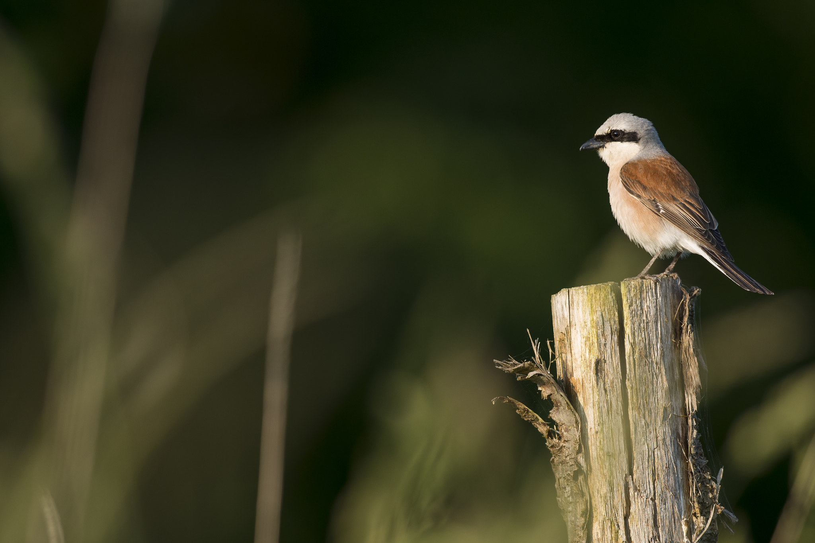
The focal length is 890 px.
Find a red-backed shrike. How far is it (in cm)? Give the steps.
Pixel: (660, 198)
Edges: (603, 123), (759, 292)
Apparent size = √((759 - 603)² + (292 - 123)²) = 230 px
Actual size ≈ 15.0 cm
Depth = focal length × actual size / apparent size = 890 × 15.0 / 230 = 58.0 cm
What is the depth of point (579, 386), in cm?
37.0
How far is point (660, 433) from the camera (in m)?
0.363
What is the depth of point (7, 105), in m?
0.330
